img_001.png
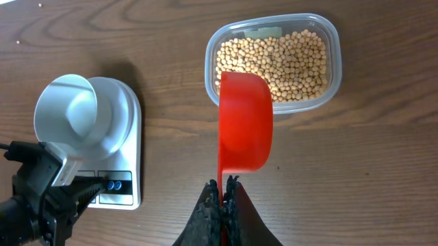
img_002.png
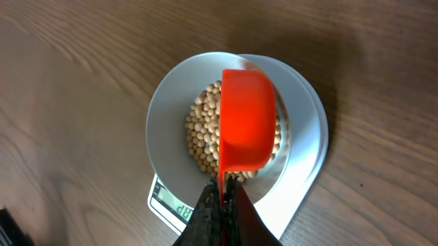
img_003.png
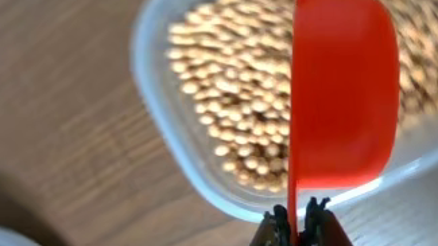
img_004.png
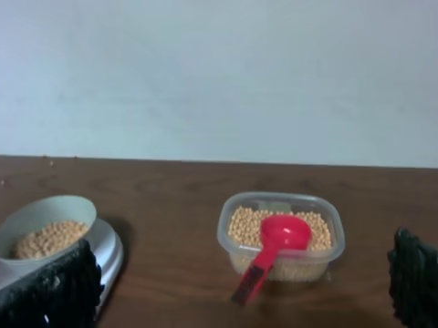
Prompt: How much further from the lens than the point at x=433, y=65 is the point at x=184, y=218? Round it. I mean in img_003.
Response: 10 cm

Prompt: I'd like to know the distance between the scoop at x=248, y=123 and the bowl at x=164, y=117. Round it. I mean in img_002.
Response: 12 cm

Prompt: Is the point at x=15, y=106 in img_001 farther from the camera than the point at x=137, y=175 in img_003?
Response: yes

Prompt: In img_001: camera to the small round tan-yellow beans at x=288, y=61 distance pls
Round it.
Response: 28 cm

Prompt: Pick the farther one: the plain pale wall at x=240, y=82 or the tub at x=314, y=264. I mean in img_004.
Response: the plain pale wall

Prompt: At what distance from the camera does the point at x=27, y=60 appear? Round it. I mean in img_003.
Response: 30 cm

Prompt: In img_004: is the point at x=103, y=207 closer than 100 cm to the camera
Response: yes

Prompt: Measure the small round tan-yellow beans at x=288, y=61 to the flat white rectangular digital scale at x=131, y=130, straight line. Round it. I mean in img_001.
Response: 26 cm

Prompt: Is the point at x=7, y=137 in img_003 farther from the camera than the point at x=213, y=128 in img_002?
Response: yes

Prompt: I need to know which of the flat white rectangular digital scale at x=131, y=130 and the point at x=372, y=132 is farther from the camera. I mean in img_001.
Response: the flat white rectangular digital scale at x=131, y=130

